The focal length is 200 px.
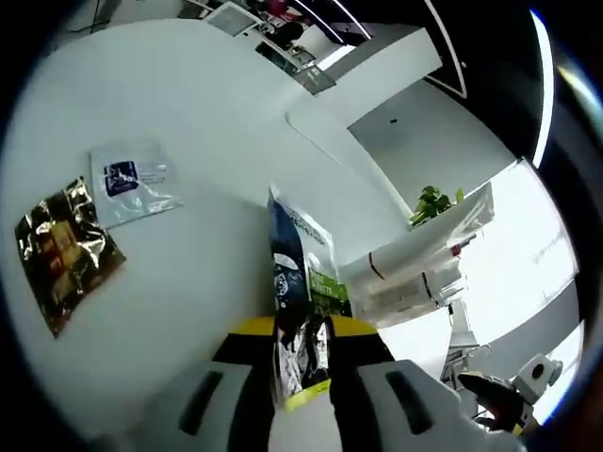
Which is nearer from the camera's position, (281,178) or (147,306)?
(147,306)

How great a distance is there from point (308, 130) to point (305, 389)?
43.0 centimetres

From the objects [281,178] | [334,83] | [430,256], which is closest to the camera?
[430,256]

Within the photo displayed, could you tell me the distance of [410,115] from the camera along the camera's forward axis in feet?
8.473

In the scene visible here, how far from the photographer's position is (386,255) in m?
0.195

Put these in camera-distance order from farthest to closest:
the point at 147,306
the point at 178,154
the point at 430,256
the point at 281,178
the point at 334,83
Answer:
the point at 334,83
the point at 281,178
the point at 430,256
the point at 178,154
the point at 147,306

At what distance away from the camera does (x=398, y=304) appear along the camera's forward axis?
0.167m

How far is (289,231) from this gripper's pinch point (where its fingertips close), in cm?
5.1

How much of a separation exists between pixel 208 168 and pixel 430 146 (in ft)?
10.061

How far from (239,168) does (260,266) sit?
0.093 meters

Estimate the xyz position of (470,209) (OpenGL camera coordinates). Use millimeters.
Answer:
(156, 16, -139)

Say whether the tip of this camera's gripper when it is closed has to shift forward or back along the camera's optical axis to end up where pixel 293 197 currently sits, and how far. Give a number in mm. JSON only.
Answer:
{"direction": "forward", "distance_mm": 89}

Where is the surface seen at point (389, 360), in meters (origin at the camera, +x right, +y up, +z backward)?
(0.034, -0.055, -0.063)

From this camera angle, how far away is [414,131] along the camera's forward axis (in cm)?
250.4

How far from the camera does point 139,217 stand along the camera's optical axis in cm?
8.4

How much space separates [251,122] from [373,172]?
700 millimetres

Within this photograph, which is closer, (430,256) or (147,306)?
(147,306)

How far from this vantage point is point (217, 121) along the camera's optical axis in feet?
0.576

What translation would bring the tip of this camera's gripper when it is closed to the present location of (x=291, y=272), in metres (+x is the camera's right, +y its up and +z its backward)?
(-0.007, 0.019, -0.010)

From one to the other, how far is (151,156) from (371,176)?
0.719 metres

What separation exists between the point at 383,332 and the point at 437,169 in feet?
8.973

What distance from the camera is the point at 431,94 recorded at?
236.2 centimetres

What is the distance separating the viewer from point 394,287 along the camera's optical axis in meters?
0.178

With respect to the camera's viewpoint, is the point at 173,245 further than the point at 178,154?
No

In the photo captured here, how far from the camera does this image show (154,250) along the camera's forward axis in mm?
84

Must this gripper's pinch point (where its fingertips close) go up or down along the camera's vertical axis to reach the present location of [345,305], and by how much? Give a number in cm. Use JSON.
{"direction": "down", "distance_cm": 2.5}

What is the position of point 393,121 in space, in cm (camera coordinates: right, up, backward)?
(148.2, 176.1, -278.1)
